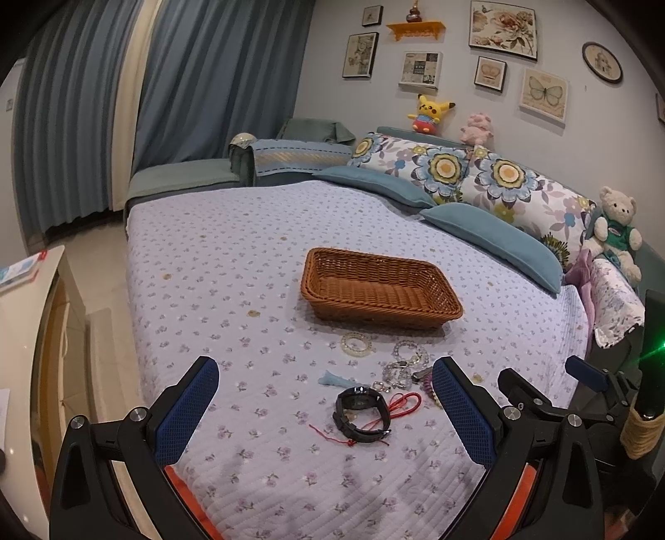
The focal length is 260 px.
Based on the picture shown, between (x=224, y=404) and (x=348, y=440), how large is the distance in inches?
6.00

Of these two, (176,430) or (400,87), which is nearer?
(176,430)

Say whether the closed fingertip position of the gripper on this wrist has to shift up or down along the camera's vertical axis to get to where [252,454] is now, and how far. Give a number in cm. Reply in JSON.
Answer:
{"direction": "down", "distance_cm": 14.6}

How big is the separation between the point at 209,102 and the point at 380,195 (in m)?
1.880

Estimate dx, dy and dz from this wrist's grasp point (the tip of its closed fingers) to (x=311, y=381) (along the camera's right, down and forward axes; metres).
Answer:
(-0.021, 0.095, 0.193)

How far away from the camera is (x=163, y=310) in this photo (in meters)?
0.376

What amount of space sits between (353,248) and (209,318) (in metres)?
0.439

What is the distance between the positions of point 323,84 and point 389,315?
92.68 inches

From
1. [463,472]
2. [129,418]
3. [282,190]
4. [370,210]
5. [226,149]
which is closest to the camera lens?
[129,418]

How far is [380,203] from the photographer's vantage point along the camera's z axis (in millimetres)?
1068

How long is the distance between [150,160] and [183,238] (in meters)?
1.793

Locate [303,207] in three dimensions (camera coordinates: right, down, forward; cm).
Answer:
(-9.1, -29.4, 95.1)

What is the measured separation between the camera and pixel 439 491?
0.194 metres

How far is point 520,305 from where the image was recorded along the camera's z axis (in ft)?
1.901

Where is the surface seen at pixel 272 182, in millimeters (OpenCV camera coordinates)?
(-289, -538, 1256)

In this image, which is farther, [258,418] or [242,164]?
[242,164]

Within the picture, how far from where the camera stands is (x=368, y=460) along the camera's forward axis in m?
0.232

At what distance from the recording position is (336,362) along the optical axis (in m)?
0.362

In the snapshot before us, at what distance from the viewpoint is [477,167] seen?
97.3 cm

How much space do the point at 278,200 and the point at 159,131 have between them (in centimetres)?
164.1

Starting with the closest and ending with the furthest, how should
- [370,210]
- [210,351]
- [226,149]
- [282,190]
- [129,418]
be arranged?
[129,418] < [210,351] < [370,210] < [282,190] < [226,149]

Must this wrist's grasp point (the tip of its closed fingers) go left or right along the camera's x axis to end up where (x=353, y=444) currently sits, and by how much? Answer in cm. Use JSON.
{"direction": "right", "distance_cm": 3.0}

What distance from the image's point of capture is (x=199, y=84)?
60.35 inches

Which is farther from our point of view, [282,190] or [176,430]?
[282,190]

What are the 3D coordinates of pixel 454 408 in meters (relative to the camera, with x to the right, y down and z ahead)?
(0.053, 0.052, 0.088)

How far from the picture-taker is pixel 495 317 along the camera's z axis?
51.4 centimetres

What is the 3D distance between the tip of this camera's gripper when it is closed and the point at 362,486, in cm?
19.3
